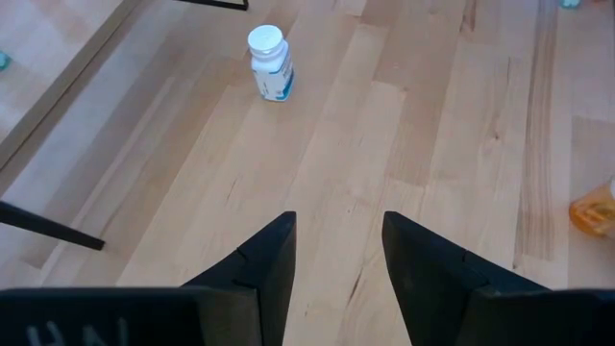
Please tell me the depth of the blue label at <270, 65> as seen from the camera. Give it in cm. About 35.4cm.
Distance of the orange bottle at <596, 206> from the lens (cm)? About 28.3cm.
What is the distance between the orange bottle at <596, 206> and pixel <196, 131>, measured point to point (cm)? About 43.7cm.
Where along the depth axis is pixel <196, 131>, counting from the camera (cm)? About 40.4cm.
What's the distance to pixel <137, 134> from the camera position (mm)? About 412mm.
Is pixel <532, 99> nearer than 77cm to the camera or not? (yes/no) Yes.
